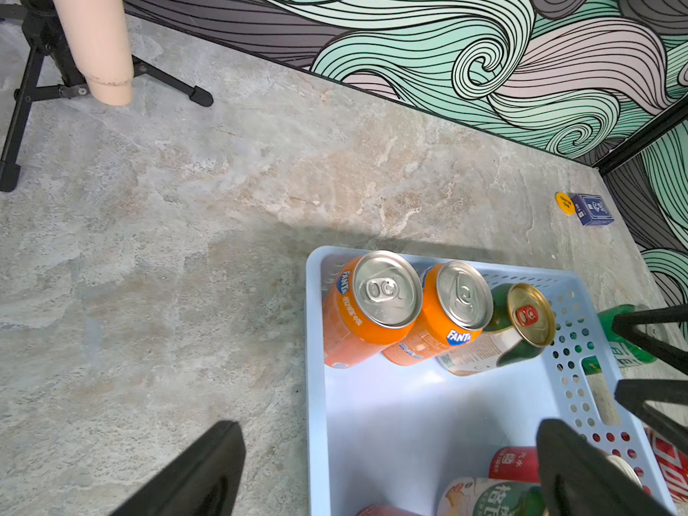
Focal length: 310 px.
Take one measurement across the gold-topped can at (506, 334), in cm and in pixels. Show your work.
Real size ≈ 9.7 cm
Edge pixels: (475, 373), (540, 292)
Size in the image = √((540 − 475)² + (373 − 292)²) = 104 px
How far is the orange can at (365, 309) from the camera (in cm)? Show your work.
Real size ≈ 5.9 cm
Edge pixels: (344, 267), (385, 347)
Size in the image = √((385 − 344)² + (347 − 267)²) = 90 px
Distance = focal length × real size ÷ size in the image = 310 × 5.9 ÷ 90 = 20.3 cm
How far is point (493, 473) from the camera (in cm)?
29.7
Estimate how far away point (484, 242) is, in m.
0.463
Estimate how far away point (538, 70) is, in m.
0.555
